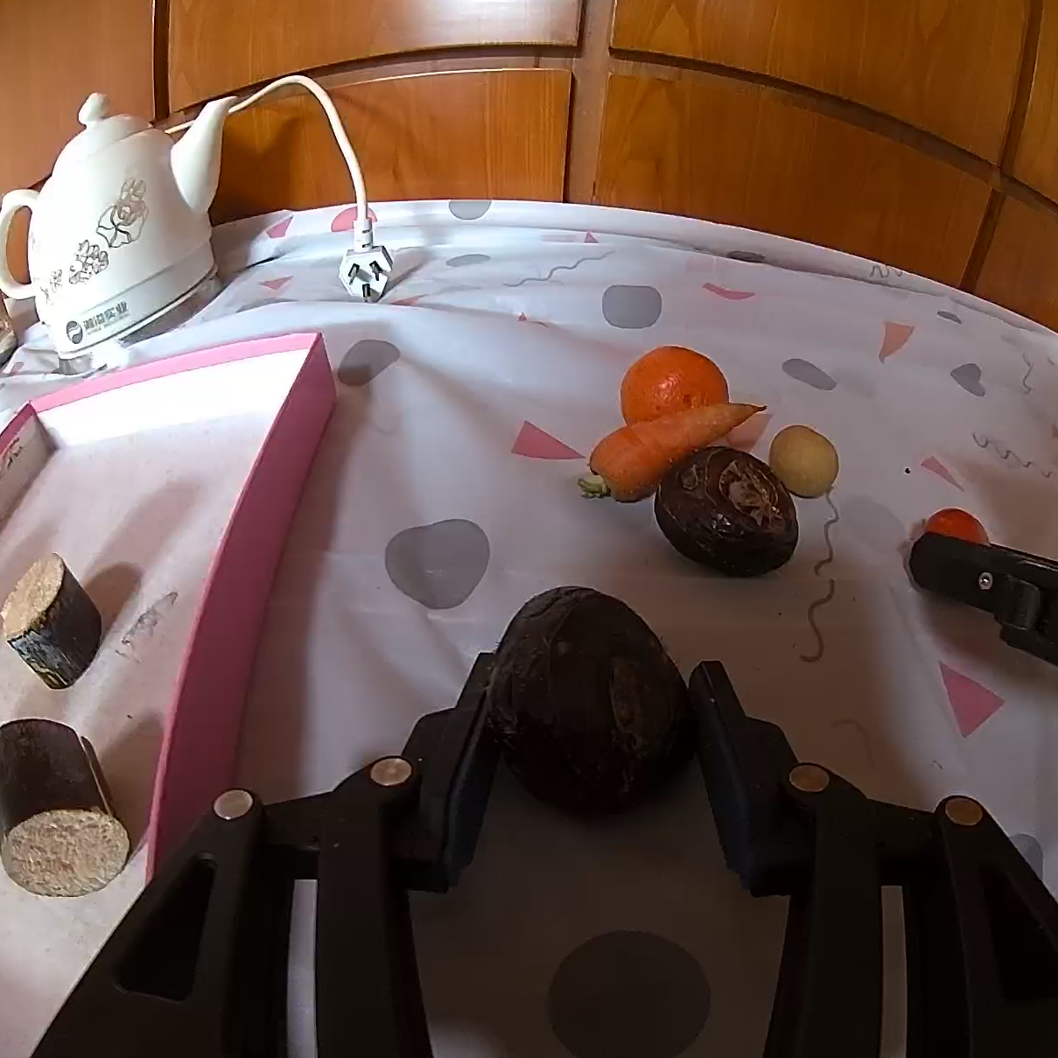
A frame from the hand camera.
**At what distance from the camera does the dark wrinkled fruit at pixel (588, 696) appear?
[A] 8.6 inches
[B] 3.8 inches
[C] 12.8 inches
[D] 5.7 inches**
B

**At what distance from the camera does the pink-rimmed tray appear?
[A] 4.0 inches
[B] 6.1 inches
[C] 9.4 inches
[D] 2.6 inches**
B

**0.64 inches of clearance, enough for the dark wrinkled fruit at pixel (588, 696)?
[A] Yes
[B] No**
B

